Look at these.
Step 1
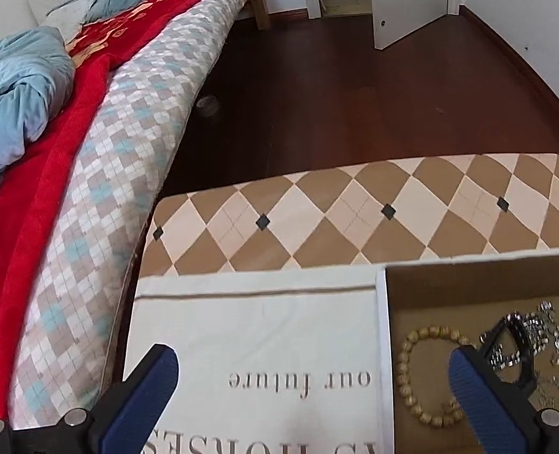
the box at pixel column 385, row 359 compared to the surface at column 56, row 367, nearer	the box at pixel column 385, row 359
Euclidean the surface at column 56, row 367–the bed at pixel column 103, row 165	28.7 centimetres
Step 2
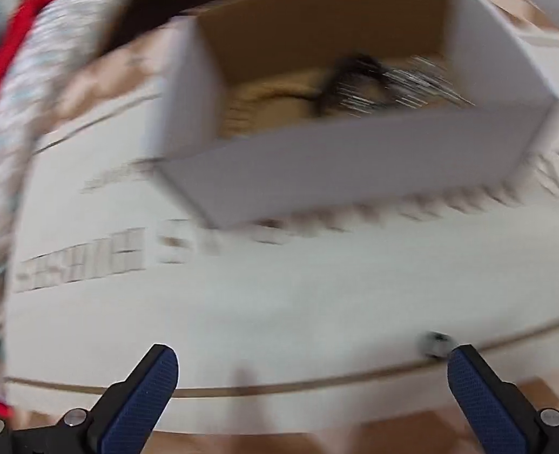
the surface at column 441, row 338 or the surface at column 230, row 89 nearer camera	the surface at column 441, row 338
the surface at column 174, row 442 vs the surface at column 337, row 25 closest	the surface at column 174, row 442
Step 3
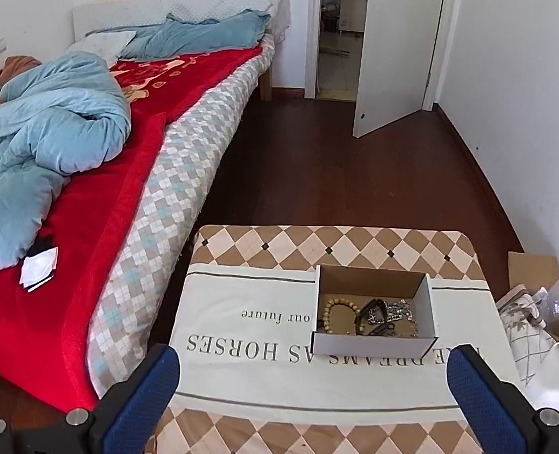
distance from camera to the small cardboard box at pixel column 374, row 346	43.6 centimetres
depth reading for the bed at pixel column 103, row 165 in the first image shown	43.6 centimetres
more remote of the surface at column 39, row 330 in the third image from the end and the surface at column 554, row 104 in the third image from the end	the surface at column 554, row 104 in the third image from the end
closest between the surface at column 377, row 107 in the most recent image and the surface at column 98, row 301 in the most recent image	the surface at column 98, row 301 in the most recent image
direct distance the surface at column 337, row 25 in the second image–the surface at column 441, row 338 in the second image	19.8 centimetres
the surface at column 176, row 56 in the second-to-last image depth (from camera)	15.6 centimetres
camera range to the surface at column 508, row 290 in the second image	13.7 centimetres
